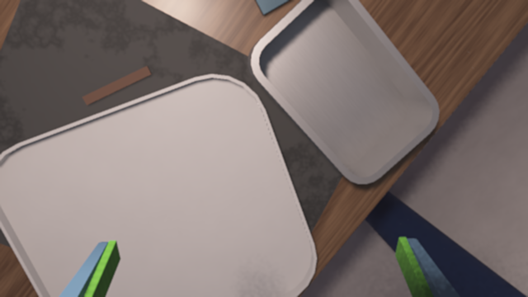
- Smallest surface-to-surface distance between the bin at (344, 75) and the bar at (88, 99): 4.1in
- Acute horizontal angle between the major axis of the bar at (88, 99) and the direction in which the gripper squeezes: 25 deg
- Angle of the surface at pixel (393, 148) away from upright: 0 deg
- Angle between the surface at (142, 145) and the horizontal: 0 deg
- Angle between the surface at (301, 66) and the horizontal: 0 deg
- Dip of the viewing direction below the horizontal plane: 77 deg
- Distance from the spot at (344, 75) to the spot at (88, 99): 10.9in
